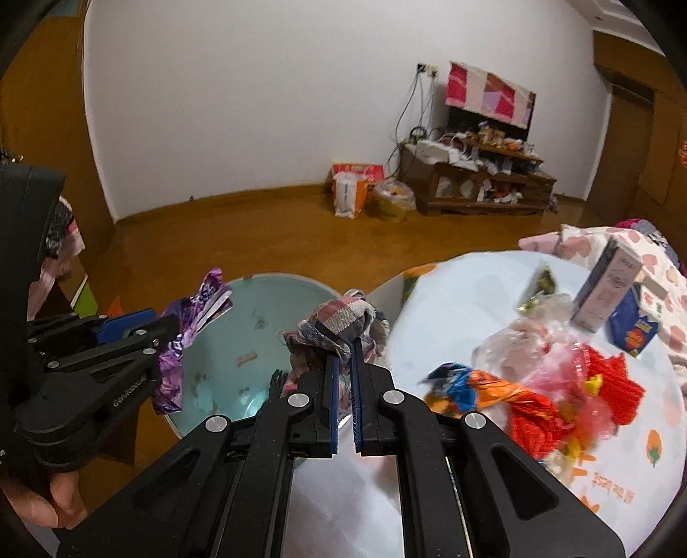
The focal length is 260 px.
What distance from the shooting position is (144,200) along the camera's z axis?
1.608m

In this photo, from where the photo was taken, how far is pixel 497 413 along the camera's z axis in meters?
0.177

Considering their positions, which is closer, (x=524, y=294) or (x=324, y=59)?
(x=524, y=294)

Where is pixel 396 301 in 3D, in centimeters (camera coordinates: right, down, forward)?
(9.0, 3.1, 41.2)

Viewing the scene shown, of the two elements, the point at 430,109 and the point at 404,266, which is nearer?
the point at 404,266

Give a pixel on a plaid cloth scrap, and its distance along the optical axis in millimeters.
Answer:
(339, 321), 109 millimeters

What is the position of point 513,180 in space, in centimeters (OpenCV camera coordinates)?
(136.5, -79.8, 164.9)

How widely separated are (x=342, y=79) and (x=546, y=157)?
2.327 meters

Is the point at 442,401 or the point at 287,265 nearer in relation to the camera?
the point at 442,401

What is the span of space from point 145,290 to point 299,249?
0.880 metres

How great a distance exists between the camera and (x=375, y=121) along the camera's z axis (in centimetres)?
164.1

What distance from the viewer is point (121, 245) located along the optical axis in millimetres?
1427

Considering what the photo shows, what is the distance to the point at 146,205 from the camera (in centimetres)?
163.8

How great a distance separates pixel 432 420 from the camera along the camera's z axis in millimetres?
62

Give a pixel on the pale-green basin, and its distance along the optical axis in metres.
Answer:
[275, 292], 0.329 metres

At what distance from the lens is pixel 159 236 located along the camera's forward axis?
1499 millimetres

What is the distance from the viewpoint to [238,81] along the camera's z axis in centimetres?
126.4

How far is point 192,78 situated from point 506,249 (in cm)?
237.9

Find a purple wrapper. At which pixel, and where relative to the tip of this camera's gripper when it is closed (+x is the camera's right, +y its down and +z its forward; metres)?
[189,318], offset (-0.126, -0.007, 0.064)

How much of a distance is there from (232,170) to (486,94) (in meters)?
1.995
